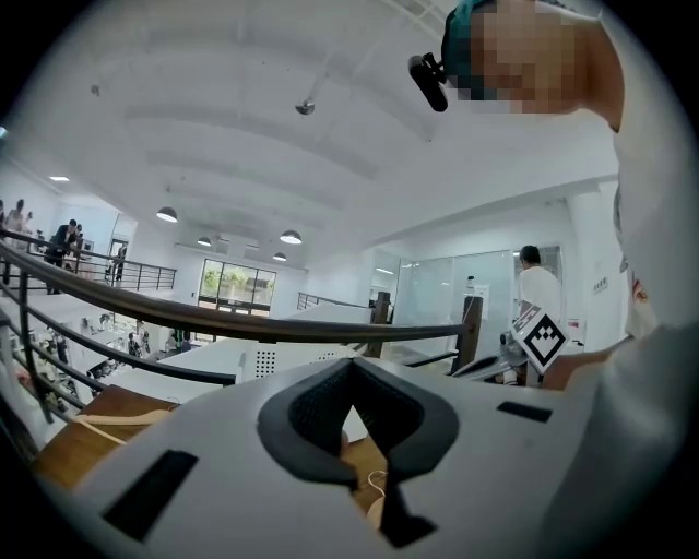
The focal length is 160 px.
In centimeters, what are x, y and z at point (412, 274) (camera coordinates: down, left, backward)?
(-11.2, -175.8, -439.9)

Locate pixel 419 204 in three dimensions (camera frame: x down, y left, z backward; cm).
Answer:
(-101.6, -97.4, -205.0)

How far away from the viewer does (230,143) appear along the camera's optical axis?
2290mm

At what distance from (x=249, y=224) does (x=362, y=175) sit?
4648mm

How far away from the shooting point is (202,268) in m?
5.485

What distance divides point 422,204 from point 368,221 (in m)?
1.301

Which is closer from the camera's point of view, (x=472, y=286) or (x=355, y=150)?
(x=472, y=286)

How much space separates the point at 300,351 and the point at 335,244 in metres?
4.020

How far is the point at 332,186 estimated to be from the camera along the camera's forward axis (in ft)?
11.901

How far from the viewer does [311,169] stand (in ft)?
10.273

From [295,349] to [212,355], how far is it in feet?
6.066

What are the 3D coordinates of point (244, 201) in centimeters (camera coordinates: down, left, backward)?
(-231.5, 312.9, -418.8)

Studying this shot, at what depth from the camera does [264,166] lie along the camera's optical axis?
3023 mm

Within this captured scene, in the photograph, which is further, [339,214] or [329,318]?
[339,214]

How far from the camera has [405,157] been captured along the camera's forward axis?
2361 millimetres

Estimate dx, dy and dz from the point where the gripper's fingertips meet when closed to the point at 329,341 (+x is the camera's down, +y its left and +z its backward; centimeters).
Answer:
(19.1, 8.4, -50.6)

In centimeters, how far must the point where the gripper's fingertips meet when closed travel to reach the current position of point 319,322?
54.0

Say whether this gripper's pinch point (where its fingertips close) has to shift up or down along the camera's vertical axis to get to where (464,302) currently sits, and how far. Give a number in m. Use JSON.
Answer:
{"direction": "down", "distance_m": 0.179}

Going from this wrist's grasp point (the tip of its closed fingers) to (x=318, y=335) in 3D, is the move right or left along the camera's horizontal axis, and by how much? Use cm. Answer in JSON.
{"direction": "left", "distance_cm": 12.2}

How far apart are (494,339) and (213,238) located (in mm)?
9057

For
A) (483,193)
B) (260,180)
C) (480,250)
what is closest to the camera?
(483,193)

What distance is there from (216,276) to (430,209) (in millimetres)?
7565

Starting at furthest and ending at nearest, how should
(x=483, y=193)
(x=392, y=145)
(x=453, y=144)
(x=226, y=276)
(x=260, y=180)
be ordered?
(x=226, y=276)
(x=260, y=180)
(x=392, y=145)
(x=453, y=144)
(x=483, y=193)

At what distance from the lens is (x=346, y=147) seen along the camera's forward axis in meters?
2.519

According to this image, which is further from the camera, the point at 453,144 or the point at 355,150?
the point at 355,150

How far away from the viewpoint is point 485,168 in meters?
1.242

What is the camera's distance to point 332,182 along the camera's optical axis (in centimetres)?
351.0
